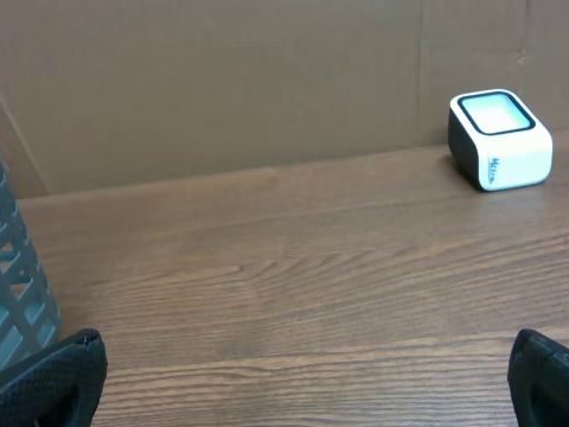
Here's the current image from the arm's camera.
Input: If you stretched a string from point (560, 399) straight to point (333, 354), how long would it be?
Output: around 24.1 centimeters
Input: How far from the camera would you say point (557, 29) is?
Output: around 51.9 centimeters
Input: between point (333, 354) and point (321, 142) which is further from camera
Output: point (321, 142)
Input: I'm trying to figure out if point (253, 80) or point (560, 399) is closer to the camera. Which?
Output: point (560, 399)
